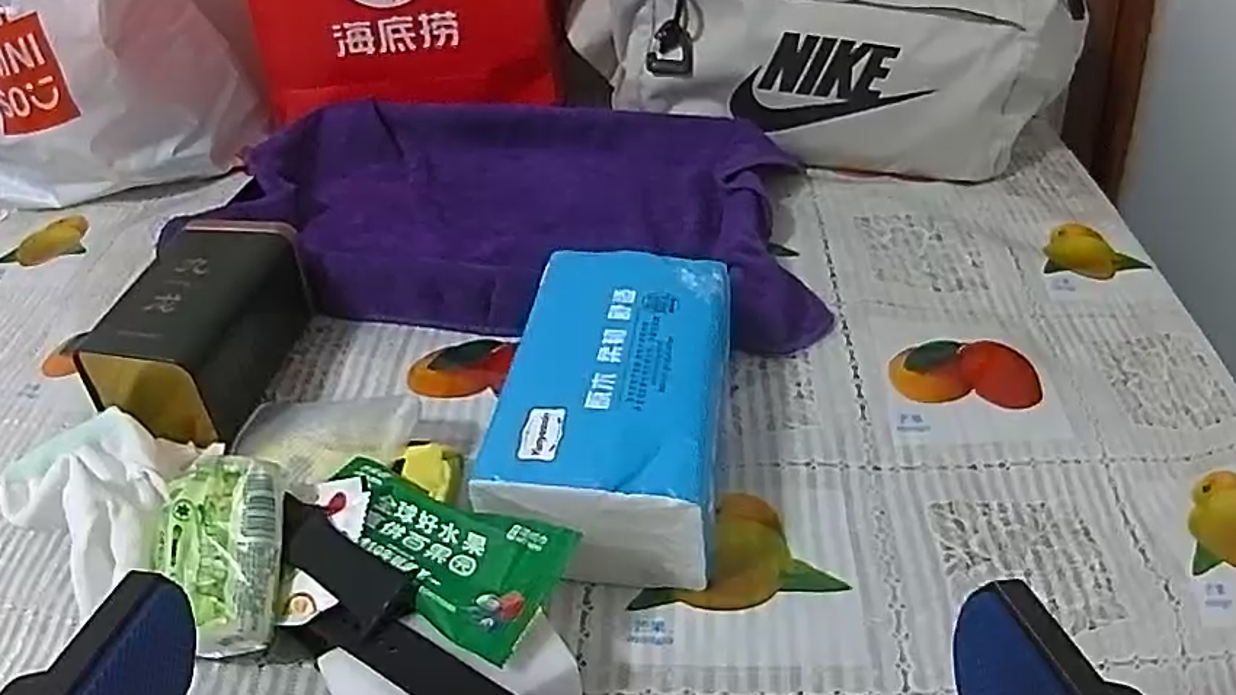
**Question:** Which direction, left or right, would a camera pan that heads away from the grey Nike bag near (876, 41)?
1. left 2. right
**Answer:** 1.

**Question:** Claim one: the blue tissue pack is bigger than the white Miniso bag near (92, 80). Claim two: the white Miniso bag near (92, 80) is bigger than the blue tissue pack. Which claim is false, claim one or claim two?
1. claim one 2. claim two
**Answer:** 1.

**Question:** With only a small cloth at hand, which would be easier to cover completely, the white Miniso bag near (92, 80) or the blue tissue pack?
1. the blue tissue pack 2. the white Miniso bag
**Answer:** 1.

